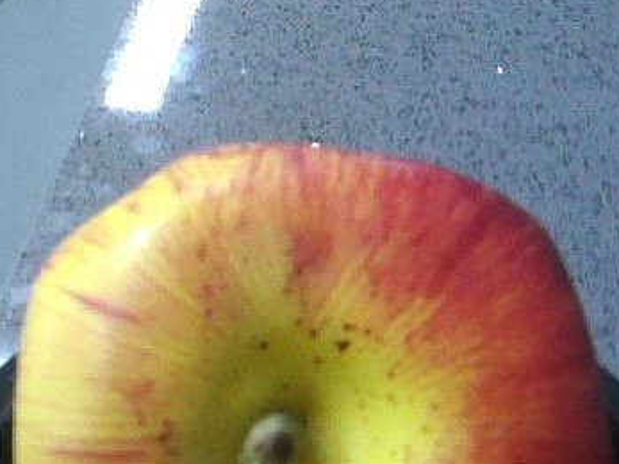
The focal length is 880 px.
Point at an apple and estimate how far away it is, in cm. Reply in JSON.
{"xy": [309, 411], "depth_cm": 9.2}
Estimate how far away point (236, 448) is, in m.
0.089
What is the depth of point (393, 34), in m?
0.497
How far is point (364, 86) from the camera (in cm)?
47.6
